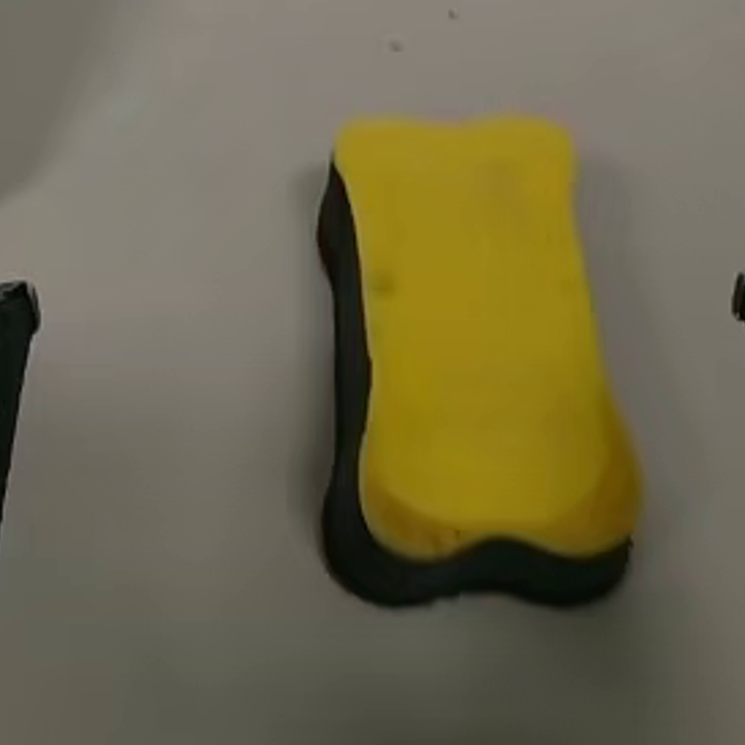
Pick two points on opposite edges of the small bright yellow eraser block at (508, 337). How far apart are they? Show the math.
True span ≈ 3.0 cm
Opposite edges: (366, 347), (597, 331)
Span in the image = sqrt((597 - 366)^2 + (347 - 331)^2) = 232 px
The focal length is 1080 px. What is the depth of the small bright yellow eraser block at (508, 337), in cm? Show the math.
Distance from the camera = focal length * true span / span in the image = 1080 * 3.0 / 232 = 14.0 cm
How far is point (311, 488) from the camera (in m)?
0.142
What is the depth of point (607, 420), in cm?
12.9
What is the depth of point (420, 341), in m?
0.135
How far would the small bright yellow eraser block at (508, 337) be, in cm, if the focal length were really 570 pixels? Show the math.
Distance from the camera = focal length * true span / span in the image = 570 * 3.0 / 232 = 7.4 cm
